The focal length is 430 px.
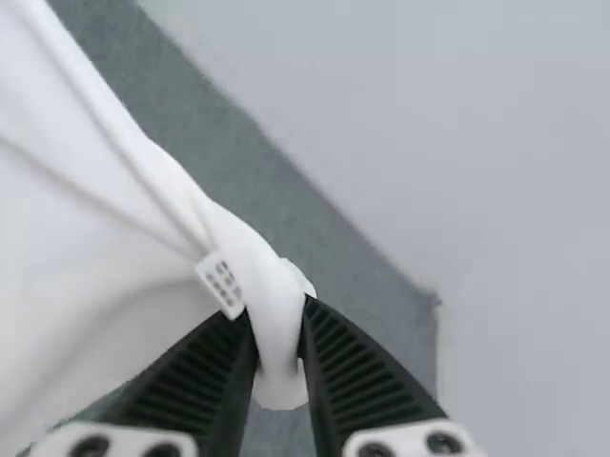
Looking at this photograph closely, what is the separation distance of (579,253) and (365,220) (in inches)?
10.65

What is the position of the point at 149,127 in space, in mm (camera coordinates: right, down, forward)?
(-135, -83, 353)

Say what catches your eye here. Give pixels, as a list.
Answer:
- small sewn tag (220,284)

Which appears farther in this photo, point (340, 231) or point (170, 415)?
point (340, 231)

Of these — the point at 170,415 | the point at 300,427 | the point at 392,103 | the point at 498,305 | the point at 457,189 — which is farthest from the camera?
the point at 498,305

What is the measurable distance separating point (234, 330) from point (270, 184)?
0.343 metres

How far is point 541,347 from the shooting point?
0.528 meters

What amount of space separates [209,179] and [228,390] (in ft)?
1.013

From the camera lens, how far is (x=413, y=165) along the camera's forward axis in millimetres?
499

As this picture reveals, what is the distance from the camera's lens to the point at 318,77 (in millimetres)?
441

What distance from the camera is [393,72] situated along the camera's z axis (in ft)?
1.398

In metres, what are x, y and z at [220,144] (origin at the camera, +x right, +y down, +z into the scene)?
(-0.089, -0.081, 0.412)

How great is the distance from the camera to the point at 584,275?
1.776 feet

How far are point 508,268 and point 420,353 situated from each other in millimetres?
173

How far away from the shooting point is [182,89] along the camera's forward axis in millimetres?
400

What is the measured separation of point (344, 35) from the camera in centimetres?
40.9

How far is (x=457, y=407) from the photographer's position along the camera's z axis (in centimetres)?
54.0

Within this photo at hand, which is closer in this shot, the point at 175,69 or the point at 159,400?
the point at 159,400
